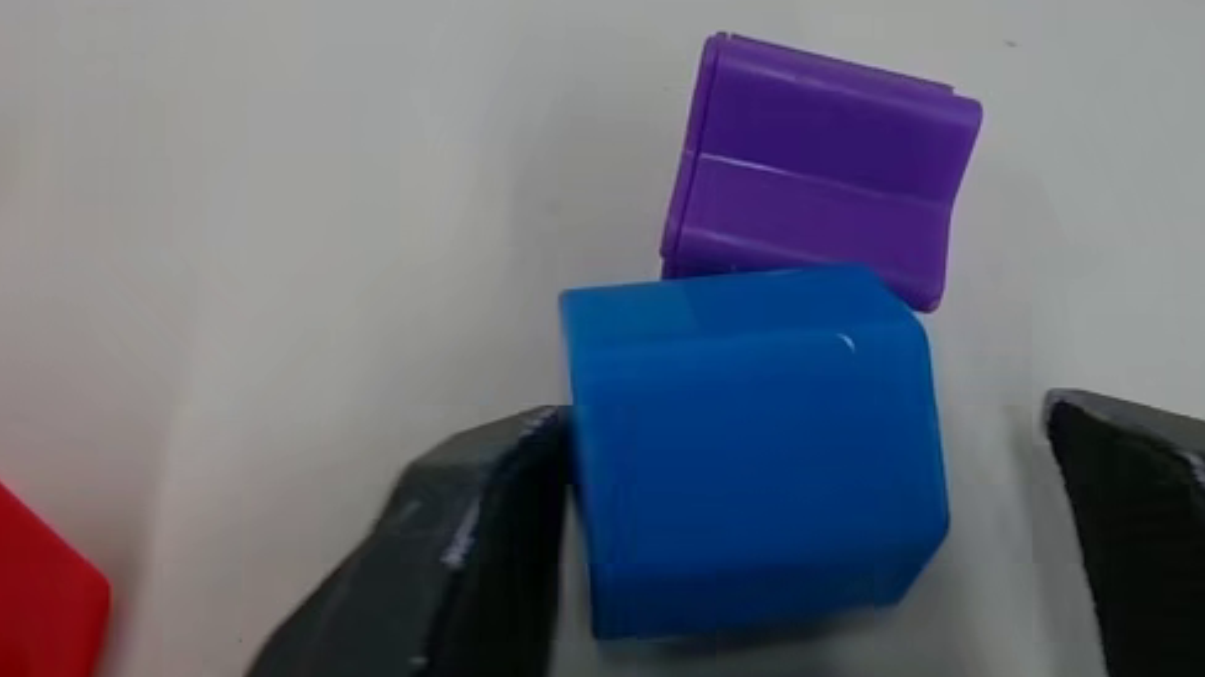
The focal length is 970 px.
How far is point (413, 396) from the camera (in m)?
0.107
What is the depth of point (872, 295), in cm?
9.3
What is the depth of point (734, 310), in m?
0.093
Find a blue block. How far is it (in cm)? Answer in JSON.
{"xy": [751, 443], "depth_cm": 8.3}
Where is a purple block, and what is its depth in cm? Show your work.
Position in the image: (818, 198)
Opposite edges: (683, 151), (951, 209)
Span in the image = √((951 - 683)² + (209 - 151)²) = 274 px
Actual span ≈ 3.0 cm
Distance from the camera = focal length · actual span / span in the image = 970 · 3.0 / 274 = 10.6 cm
